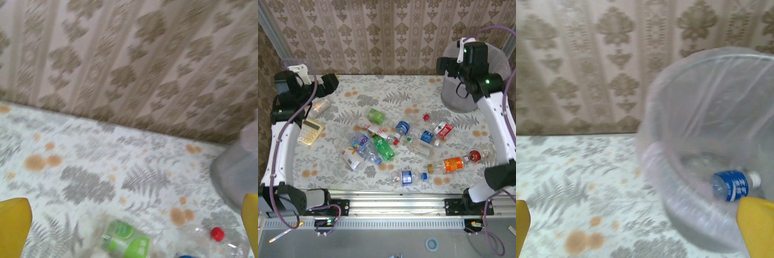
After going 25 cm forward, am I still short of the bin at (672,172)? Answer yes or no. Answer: no
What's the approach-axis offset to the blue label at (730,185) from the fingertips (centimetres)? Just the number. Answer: 25.4
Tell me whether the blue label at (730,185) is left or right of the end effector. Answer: right
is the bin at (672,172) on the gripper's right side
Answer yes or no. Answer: yes
